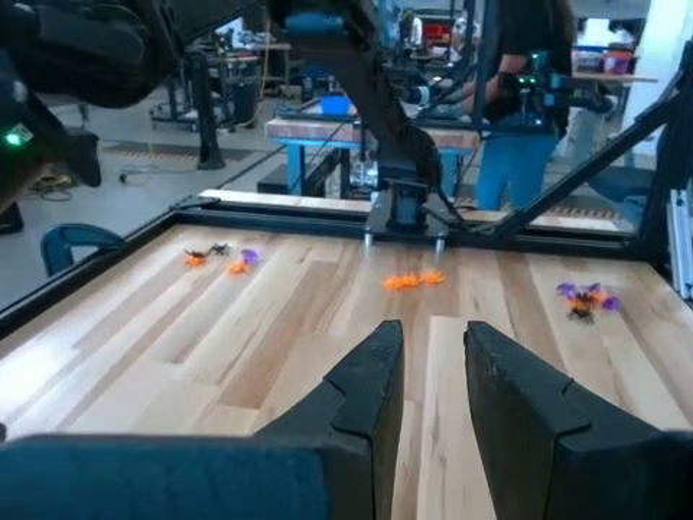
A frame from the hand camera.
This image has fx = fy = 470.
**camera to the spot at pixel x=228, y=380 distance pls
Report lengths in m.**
0.423

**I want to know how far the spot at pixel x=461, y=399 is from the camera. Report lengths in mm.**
394

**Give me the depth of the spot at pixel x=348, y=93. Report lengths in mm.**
512

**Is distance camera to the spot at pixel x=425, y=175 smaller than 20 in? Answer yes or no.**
No.

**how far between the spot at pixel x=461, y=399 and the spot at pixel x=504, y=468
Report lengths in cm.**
33.8

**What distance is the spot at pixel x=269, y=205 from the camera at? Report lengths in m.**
0.814

